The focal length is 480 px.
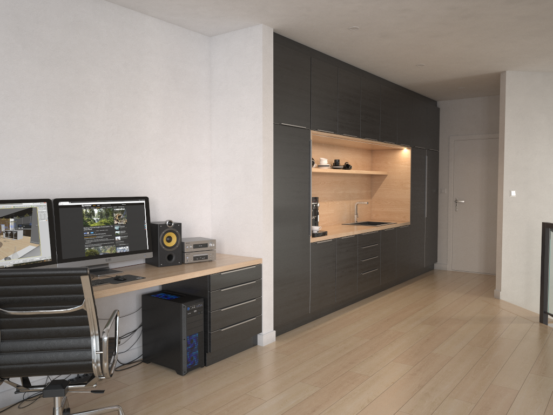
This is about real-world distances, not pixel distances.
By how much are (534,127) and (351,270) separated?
9.15 feet

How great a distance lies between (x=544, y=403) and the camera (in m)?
3.01

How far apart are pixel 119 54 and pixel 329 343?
2884 mm

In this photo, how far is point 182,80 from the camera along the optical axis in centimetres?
407

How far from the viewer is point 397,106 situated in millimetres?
6260

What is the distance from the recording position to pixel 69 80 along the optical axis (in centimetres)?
325

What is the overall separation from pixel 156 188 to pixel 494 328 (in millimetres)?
3390

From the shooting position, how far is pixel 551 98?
5.69 m

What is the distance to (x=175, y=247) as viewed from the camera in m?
3.69

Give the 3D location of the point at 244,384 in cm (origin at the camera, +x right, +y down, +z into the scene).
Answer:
(-22, 122, 330)

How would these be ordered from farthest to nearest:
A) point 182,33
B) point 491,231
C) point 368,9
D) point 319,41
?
point 491,231 → point 319,41 → point 182,33 → point 368,9

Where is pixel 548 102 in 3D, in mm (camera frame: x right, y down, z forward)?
(3233, -1242, 5694)

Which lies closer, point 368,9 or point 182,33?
point 368,9

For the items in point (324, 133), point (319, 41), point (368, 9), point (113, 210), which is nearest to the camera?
point (113, 210)

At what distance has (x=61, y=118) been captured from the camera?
322 centimetres

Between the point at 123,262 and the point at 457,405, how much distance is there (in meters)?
2.52

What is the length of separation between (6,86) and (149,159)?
3.77 ft

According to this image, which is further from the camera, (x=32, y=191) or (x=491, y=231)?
(x=491, y=231)

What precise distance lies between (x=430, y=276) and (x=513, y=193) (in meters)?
1.95

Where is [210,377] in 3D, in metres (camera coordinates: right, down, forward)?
(-0.47, 1.21, 3.41)

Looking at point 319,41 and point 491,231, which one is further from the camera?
point 491,231

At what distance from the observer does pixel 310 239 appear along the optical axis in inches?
183

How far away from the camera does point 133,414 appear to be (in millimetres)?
2869
